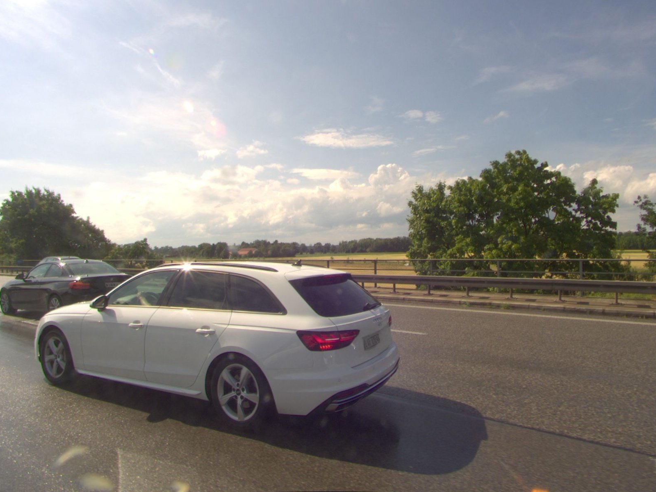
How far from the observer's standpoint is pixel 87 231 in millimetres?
47437

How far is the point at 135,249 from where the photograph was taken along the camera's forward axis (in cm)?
4513

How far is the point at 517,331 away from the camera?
7.92 metres

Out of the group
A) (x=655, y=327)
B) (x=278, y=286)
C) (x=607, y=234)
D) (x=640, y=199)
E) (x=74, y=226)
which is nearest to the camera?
(x=278, y=286)

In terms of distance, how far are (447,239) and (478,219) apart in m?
1.94

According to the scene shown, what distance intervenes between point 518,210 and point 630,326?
1049 centimetres

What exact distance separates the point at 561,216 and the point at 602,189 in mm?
2748

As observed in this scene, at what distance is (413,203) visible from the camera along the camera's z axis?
2297 cm

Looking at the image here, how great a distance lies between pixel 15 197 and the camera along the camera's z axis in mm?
43841

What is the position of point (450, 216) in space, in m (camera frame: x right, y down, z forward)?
(5.90, -1.38, 19.49)

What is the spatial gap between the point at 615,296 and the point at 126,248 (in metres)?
45.2

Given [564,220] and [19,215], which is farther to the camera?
[19,215]

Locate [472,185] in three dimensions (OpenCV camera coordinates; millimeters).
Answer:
(6977, -2811, 19578)

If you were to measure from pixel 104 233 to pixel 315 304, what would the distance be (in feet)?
175

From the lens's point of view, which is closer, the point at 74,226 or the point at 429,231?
the point at 429,231

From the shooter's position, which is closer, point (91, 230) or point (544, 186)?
point (544, 186)

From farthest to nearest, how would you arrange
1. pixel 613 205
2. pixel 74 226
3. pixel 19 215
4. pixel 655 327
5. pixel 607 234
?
pixel 74 226, pixel 19 215, pixel 607 234, pixel 613 205, pixel 655 327

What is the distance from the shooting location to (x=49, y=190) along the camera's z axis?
149 feet

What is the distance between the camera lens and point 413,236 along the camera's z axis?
21.5 metres

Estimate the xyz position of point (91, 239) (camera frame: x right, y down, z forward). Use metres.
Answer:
(-28.59, -0.74, 48.57)

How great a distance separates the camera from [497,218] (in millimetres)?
18918

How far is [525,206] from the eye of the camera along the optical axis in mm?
17876

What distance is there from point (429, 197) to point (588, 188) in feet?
25.3
